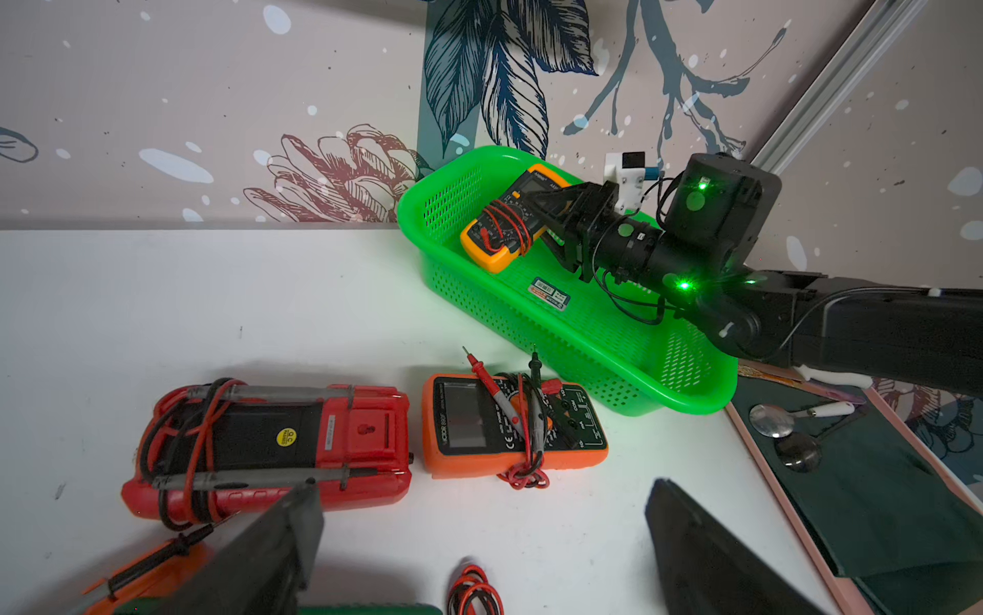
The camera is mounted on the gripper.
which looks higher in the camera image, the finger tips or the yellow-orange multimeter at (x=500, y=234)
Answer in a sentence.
The yellow-orange multimeter at (x=500, y=234) is higher in the camera image.
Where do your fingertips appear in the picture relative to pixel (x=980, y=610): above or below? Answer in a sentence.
In the picture, the fingertips are above pixel (x=980, y=610).
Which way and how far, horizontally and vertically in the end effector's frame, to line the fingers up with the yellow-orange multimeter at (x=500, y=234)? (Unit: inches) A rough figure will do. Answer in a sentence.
The in-plane displacement from the gripper axis to the yellow-orange multimeter at (x=500, y=234) amounts to 1 in to the right and 1 in down.
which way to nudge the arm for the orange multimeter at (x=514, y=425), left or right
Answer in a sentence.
To bring the tool in line with the orange multimeter at (x=514, y=425), nudge it right.
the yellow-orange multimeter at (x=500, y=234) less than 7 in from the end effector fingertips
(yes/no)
no
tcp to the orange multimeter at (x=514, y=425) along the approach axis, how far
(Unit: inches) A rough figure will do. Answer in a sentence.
The forward distance from the fingertips along the gripper's axis to the orange multimeter at (x=514, y=425) is 6 in.
